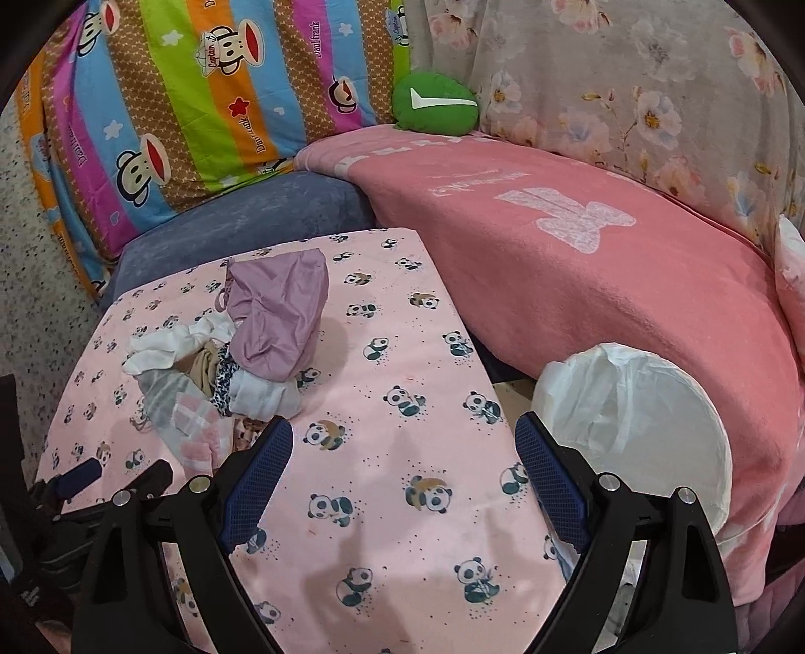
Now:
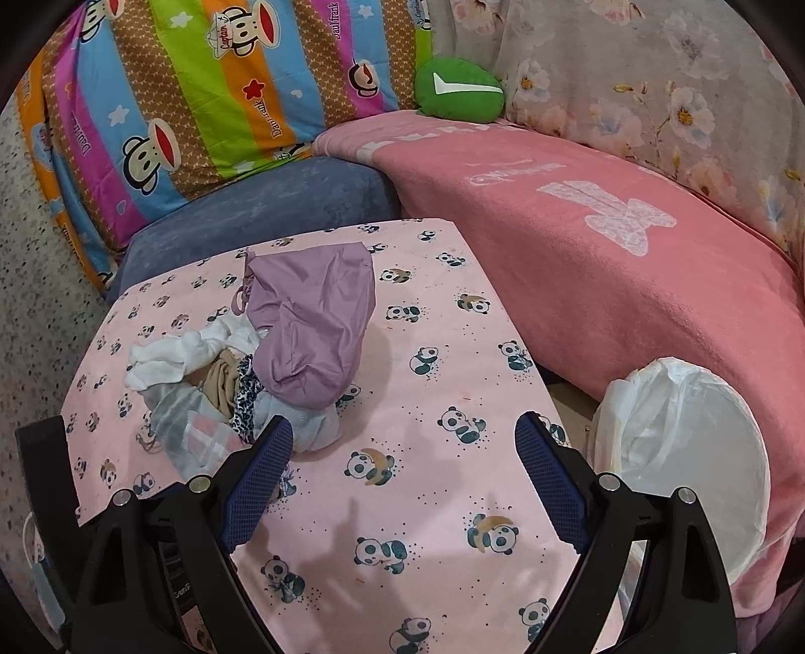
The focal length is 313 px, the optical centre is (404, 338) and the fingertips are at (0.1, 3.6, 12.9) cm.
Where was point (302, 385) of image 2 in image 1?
[267, 361]
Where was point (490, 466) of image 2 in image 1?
[428, 434]
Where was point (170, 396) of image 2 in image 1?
[161, 380]
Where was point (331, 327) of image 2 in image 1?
[291, 315]
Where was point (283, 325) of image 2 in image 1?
[253, 314]
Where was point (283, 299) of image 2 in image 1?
[255, 295]
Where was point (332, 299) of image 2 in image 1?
[293, 293]
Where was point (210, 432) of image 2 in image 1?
[193, 408]
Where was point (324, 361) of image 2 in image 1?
[284, 342]
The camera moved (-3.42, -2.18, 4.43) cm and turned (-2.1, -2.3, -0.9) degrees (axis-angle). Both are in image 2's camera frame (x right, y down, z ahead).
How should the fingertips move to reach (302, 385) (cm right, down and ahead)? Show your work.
In image 1: (267, 361)
Lens distortion: small
Without the rotation = (267, 361) rotated by (2.1, 2.3, 0.9) degrees = (282, 347)
Disparity in y = 347 − 385 = -38 px
Pixels from centre = 347 − 338 = 9 px
Depth = (focal length × move down − pixels from centre × move ahead) ÷ disparity = (313 × (-2.18) − 9 × 4.43) ÷ (-38) = (-682.34 − 39.87) ÷ (-38) = -722.21 ÷ (-38) = 19.0 cm
Right of the camera ≈ -6.5 cm
Down from the camera ≈ 2.9 cm
From the fingertips = (right, down, depth) − fingertips = (-6.5, 2.9, 19.0) − (0.1, 3.6, 12.9) = (-6.6, -0.7, 6.1) cm
Would closing now pinch that exact spot? no
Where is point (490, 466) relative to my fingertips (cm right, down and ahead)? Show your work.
In image 1: (428, 434)
Lens distortion: too large to triangulate
Estimated depth ≈ 20.9 cm
Right of the camera ≈ 6.3 cm
Down from the camera ≈ 9.3 cm
From the fingertips = (right, down, depth) − fingertips = (6.3, 9.3, 20.9) − (0.1, 3.6, 12.9) = (6.2, 5.7, 8.0) cm
Would closing now pinch that exact spot? no
